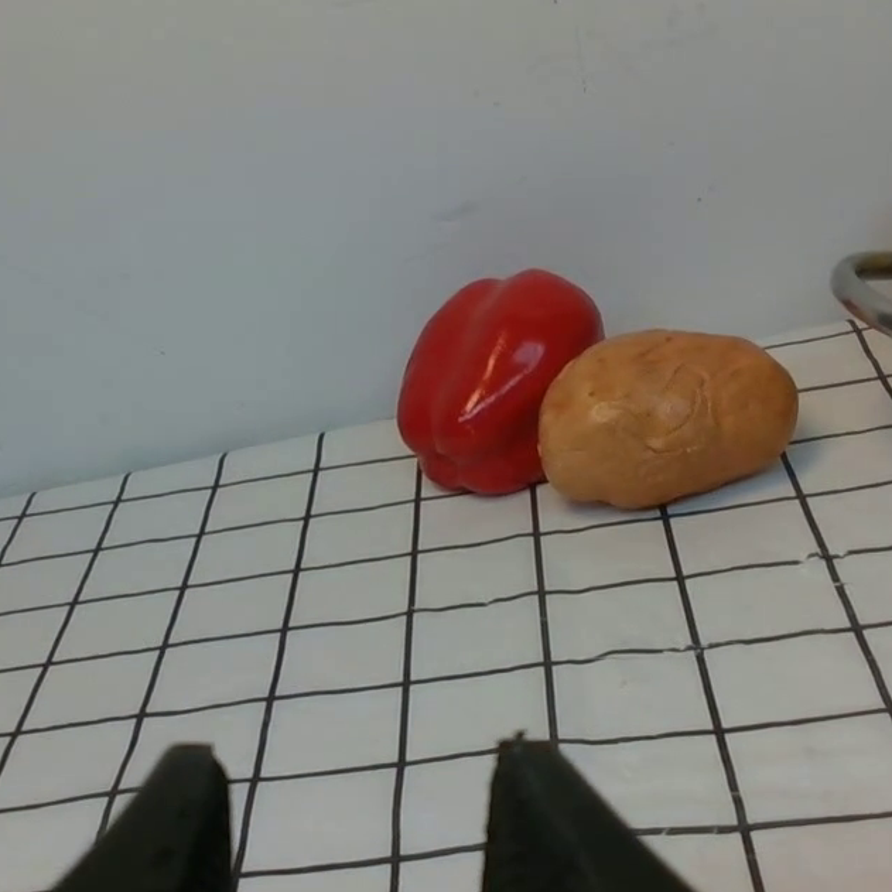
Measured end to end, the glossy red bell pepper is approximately 4 in.
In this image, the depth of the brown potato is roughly 17 in.
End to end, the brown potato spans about 4 in.
